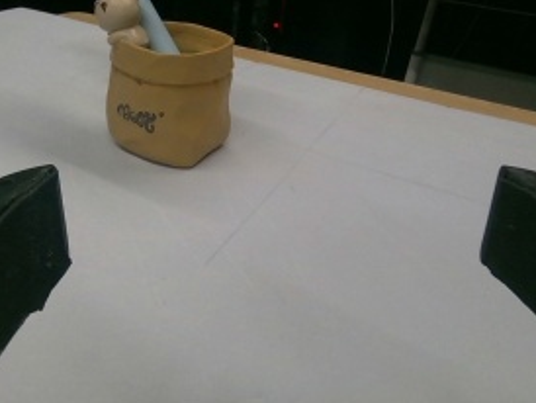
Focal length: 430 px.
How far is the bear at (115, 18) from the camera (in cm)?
24.4
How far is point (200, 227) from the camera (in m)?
0.228
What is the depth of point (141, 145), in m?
0.274
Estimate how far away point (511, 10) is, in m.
1.382
